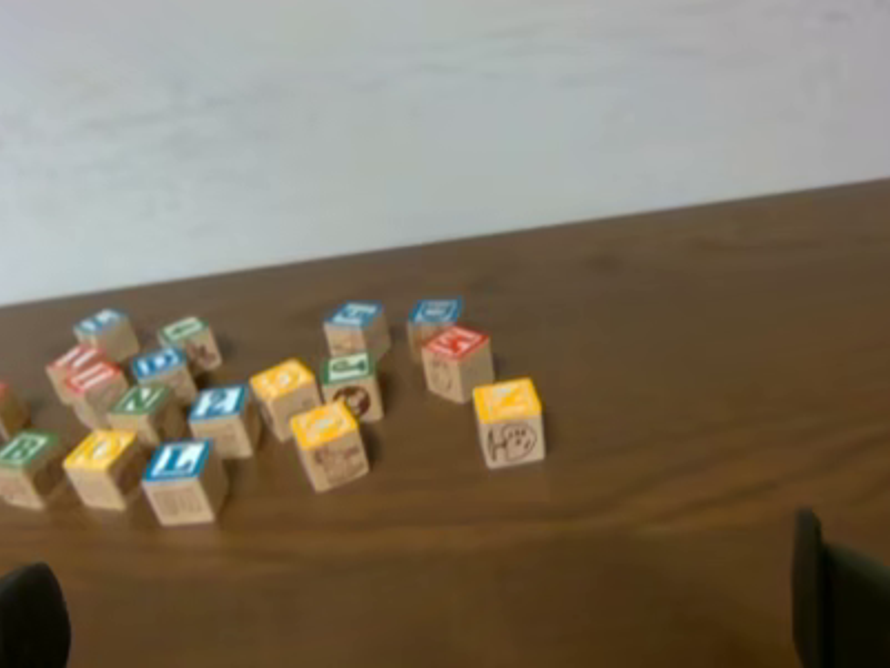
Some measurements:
**To nest the yellow block located at (x=507, y=402) onto the cube located at (x=187, y=482), which horizontal direction must the yellow block located at (x=507, y=402) move as the camera sees it: right or left?**
Left

**Which way would a fan aimed from the cube located at (x=187, y=482) at the yellow block located at (x=507, y=402) push the air, left or right as seen by the camera?**
Right

